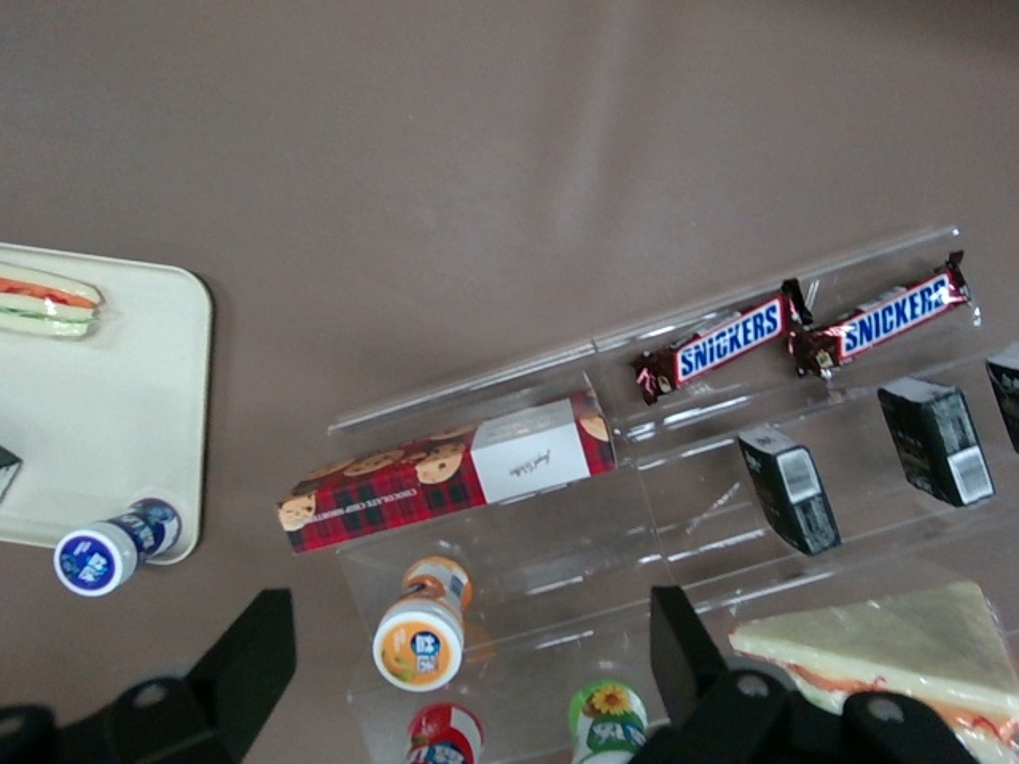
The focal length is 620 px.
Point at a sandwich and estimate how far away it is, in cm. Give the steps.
Position in the image: (40, 303)
Edges: (39, 333), (52, 273)
Apparent size = sqrt((52 - 39)^2 + (333 - 273)^2) = 61 px
True size ≈ 5.4 cm
Distance from the camera = focal length * true size / apparent size = 620 * 5.4 / 61 = 54.9 cm
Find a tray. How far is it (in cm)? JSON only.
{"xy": [104, 406], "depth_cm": 54.0}
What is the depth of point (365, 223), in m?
0.508
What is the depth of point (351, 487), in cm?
42.3
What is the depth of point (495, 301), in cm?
51.1
